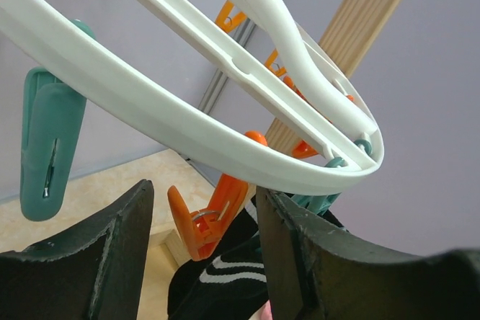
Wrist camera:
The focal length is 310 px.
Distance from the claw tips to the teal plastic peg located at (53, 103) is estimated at 76 millimeters.
